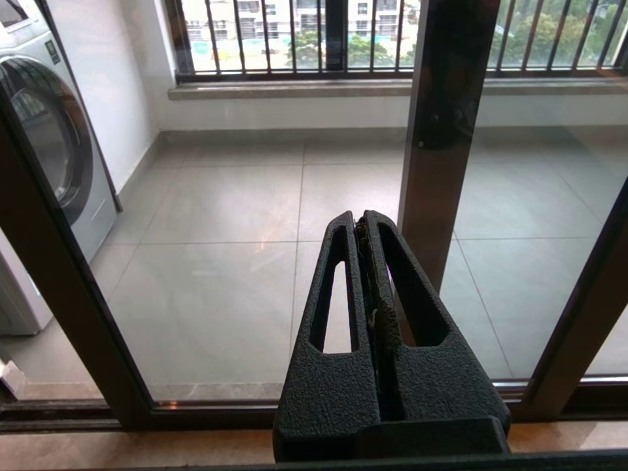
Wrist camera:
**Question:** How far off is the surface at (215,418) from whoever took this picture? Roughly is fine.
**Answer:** about 97 cm

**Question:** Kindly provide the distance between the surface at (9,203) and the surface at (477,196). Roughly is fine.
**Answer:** about 65 cm

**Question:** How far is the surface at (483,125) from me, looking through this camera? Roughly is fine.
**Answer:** about 50 cm

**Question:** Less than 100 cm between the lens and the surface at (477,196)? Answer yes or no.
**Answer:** yes

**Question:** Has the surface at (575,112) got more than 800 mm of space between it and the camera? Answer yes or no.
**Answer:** no

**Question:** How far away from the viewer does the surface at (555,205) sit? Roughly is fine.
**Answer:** about 56 cm

